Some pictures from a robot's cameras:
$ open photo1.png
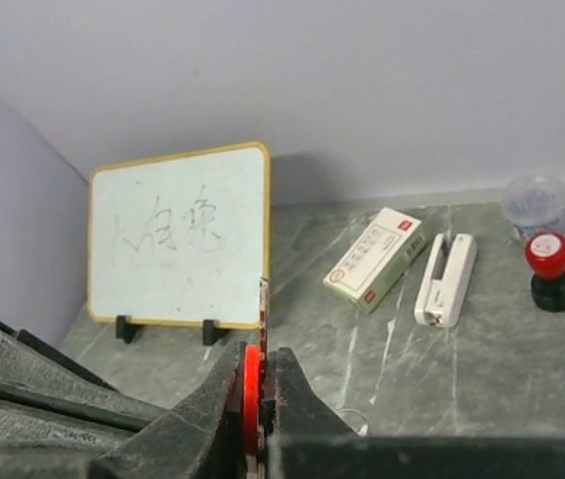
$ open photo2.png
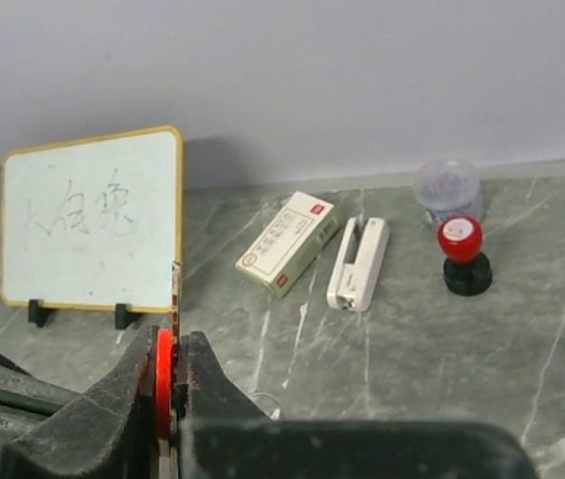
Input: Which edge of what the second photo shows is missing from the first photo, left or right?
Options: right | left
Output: right
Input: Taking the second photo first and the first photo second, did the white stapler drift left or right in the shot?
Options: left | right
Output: right
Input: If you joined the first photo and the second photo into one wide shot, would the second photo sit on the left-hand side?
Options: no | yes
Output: no
